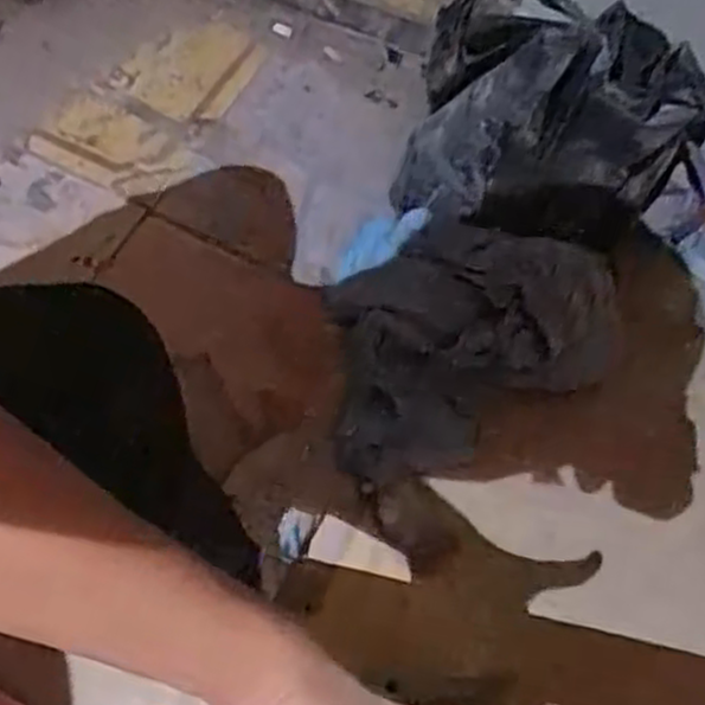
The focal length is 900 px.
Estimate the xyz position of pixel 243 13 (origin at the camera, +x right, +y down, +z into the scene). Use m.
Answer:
(-0.152, -0.471, 1.242)

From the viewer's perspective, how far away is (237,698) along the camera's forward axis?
1.139ft

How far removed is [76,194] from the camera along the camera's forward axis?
1101mm

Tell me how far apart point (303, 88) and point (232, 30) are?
0.430 ft

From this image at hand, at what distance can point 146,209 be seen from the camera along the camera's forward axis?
1.071 metres

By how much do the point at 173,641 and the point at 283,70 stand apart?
1021 mm

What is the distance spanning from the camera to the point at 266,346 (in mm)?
1008

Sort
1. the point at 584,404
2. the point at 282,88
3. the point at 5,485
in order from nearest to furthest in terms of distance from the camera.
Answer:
the point at 5,485
the point at 584,404
the point at 282,88

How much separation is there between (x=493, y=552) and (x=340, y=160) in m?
0.497

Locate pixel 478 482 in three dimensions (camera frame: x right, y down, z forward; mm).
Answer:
(128, 133, 939)

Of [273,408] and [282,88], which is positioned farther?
[282,88]

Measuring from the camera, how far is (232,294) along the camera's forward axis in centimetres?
106.2

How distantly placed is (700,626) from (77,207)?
82.6 cm

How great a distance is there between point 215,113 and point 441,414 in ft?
1.637

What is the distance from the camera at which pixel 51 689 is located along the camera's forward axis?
17.72 inches

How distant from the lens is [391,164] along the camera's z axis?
109.5cm

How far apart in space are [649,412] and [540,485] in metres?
0.146

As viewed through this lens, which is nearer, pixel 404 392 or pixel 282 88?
pixel 404 392

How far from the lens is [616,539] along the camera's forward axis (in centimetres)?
92.0

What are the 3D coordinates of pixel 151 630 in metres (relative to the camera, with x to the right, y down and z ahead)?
(-0.075, 0.104, 0.334)

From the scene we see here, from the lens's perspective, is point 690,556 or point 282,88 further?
point 282,88

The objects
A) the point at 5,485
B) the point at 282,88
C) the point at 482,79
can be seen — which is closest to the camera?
the point at 5,485

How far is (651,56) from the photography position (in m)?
0.824
